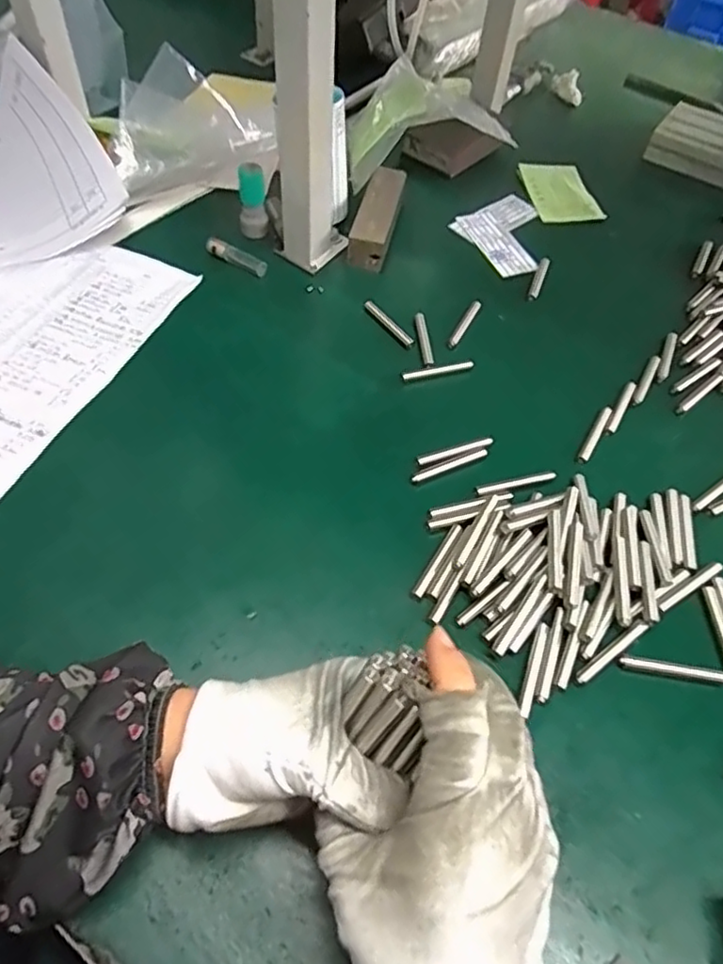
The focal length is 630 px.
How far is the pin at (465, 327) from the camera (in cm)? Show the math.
Opposite edges: (479, 300), (448, 348)
Actual size ≈ 4.7 cm
Size in the image = √((479 - 448)² + (348 - 300)²) = 57 px
Distance from the camera = focal length × actual size / size in the image = 630 × 4.7 / 57 = 51.9 cm
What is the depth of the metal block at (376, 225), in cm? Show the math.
Opposite edges: (389, 168), (361, 269)
Actual size ≈ 9.6 cm
Size in the image = √((389 - 361)² + (269 - 168)²) = 105 px
Distance from the camera = focal length × actual size / size in the image = 630 × 9.6 / 105 = 57.6 cm
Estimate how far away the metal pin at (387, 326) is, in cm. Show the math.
Opposite edges: (364, 302), (412, 346)
Actual size ≈ 5.3 cm
Size in the image = √((412 - 364)² + (346 - 302)²) = 65 px
Distance from the camera = focal length × actual size / size in the image = 630 × 5.3 / 65 = 51.4 cm
